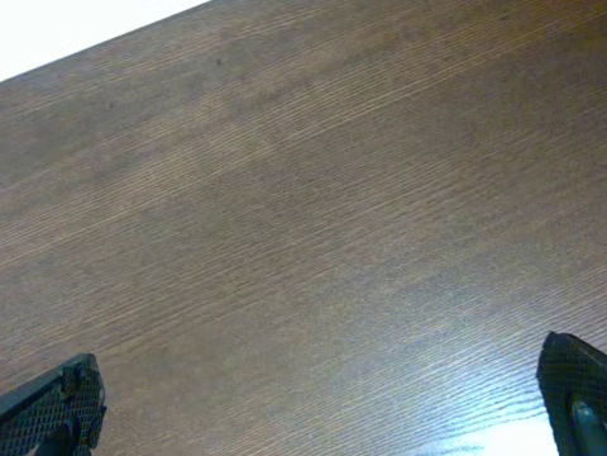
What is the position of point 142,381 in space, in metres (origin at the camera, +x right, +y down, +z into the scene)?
(-0.122, 0.116, 0.308)

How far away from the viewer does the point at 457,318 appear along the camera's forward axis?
12.64 inches

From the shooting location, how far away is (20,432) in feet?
0.229

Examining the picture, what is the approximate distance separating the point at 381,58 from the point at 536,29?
0.142 metres

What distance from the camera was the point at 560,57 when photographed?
0.356 m

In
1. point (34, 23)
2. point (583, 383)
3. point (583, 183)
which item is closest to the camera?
point (583, 383)

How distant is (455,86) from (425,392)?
0.822ft

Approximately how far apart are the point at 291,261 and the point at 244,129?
115mm

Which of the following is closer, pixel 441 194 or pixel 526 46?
pixel 441 194

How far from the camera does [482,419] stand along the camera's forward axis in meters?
0.311

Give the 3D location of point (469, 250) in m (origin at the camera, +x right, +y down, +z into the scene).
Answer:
(0.133, 0.018, 0.329)

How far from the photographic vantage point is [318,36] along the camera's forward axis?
35.3 centimetres

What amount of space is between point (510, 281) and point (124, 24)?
1.250ft

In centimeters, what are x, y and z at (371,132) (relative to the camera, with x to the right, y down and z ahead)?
(5.6, -7.9, 34.1)

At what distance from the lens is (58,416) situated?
0.264ft

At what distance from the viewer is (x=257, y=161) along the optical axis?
335mm

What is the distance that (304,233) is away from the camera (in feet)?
1.074

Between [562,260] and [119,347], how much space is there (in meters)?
0.355

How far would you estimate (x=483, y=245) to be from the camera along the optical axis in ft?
1.083

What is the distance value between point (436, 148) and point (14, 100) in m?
0.354

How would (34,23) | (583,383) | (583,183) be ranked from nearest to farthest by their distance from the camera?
(583,383) → (34,23) → (583,183)

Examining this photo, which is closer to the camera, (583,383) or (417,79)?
(583,383)

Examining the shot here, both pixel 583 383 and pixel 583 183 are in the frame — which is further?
pixel 583 183
